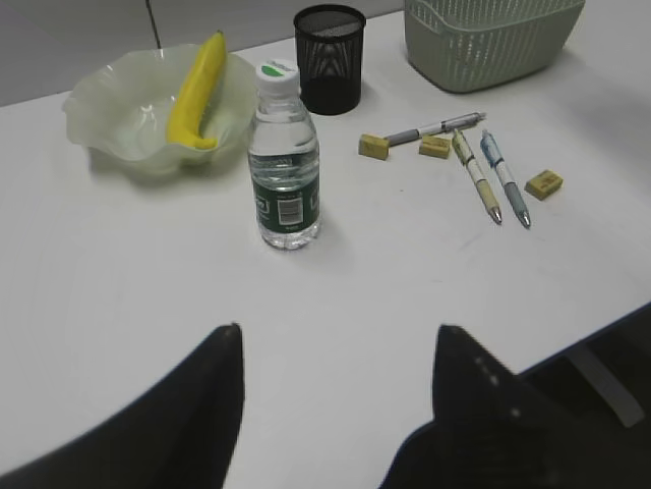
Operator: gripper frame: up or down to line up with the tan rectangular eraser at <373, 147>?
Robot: down
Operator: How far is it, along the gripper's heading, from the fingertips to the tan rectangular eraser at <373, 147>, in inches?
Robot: 17.0 inches
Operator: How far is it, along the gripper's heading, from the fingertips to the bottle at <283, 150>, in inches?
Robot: 10.8 inches
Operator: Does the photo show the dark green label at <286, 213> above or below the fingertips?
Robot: above
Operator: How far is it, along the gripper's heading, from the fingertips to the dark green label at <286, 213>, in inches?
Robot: 11.6 inches
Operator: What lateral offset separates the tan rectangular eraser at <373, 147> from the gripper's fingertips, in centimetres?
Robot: right by 4.6 centimetres
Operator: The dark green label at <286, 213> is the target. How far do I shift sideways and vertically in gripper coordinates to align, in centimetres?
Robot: left by 3.8 centimetres / down by 6.5 centimetres
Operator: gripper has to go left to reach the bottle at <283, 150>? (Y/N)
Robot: Y
